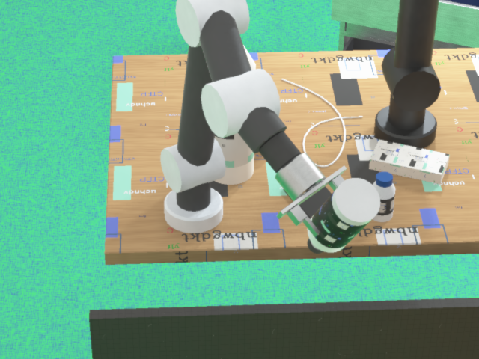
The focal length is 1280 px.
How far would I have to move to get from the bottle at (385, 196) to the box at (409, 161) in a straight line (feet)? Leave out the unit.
0.5
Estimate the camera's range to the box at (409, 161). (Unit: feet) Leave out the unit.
7.9
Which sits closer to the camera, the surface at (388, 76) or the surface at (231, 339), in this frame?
surface at (231, 339)
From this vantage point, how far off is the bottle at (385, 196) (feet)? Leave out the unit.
7.4
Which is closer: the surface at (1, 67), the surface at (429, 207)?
surface at (429, 207)
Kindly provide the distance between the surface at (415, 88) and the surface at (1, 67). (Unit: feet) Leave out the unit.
7.2
